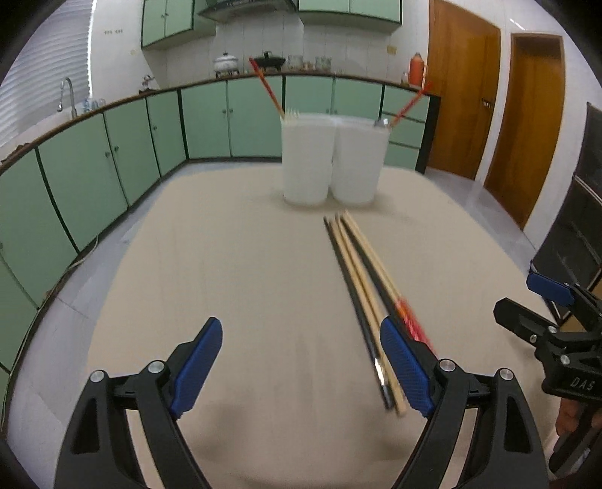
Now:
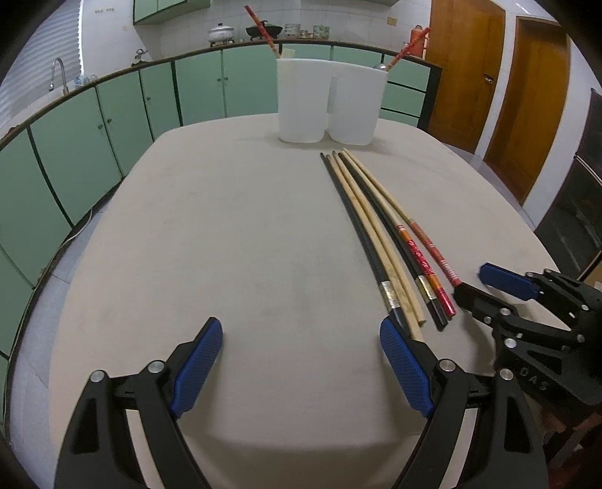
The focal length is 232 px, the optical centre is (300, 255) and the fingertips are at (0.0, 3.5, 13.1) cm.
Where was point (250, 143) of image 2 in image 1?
[255, 203]
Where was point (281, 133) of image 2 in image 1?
[286, 191]
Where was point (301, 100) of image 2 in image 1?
[305, 163]
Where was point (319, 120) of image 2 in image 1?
[322, 181]
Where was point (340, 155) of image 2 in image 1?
[342, 221]
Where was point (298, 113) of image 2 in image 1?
[302, 176]
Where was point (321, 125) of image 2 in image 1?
[325, 186]
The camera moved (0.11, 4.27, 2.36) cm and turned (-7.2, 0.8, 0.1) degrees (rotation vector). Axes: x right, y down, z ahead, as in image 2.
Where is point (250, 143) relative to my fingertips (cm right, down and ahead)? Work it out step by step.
Same point in image 1: (255, 203)
Lens distortion: too large to triangulate
Depth ~ 29.1 cm
Right of the camera ~ -7.1 cm
Down from the camera ~ -15.7 cm
Offset = (right, down, depth) - fingertips = (-7.1, -15.7, 29.1) - (0.0, 3.5, 13.1) = (-7.1, -19.2, 16.0) cm
Would closing now pinch that exact spot? no
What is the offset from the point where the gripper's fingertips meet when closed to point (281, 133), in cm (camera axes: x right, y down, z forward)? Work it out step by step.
Same point in image 1: (286, 191)
Lens distortion: too large to triangulate
Depth ~ 29.1 cm
Right of the camera ~ -2.6 cm
Down from the camera ~ -17.2 cm
Offset = (right, down, depth) - fingertips = (-2.6, -17.2, 29.1) - (0.0, 3.5, 13.1) = (-2.6, -20.7, 16.0) cm
Would closing now pinch that exact spot? no
